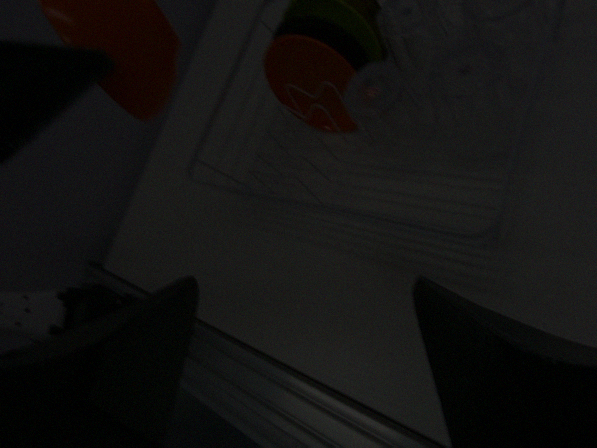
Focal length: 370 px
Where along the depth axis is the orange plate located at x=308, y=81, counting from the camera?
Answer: Approx. 0.465 meters
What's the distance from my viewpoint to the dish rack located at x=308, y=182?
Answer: Approx. 0.527 meters
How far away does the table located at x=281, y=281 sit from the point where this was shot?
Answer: Approx. 0.498 meters
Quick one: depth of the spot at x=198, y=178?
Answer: Approx. 0.684 meters
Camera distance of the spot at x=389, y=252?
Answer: Approx. 0.423 meters
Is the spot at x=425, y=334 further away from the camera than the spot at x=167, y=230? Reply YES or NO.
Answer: NO
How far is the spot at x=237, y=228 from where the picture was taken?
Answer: Approx. 0.580 meters
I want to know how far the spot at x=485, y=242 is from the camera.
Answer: Approx. 0.351 meters
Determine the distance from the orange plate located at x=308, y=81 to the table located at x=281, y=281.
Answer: Approx. 0.262 meters
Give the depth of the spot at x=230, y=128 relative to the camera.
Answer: Approx. 0.679 meters
